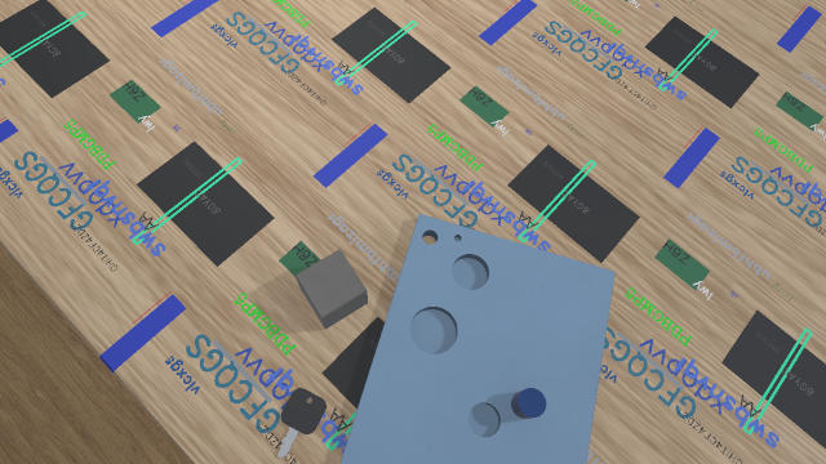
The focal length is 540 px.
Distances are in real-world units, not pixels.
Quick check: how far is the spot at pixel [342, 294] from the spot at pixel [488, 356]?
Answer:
11cm
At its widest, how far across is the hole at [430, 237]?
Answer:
1cm
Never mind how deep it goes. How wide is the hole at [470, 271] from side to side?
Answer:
3cm
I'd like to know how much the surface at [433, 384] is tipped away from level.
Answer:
0 degrees
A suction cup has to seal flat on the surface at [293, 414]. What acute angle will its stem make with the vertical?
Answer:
0 degrees
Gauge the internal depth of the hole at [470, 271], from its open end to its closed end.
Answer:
1cm
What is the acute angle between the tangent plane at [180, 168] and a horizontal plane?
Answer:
0 degrees
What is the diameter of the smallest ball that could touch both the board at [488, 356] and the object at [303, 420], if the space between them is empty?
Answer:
2cm
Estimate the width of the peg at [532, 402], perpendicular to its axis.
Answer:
2cm
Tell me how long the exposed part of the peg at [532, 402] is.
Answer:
2cm
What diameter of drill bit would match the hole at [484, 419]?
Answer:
2cm
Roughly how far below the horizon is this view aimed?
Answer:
68 degrees
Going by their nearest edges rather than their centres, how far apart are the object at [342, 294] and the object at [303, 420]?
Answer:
4cm
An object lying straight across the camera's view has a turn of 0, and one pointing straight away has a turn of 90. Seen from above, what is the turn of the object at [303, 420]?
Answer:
64 degrees
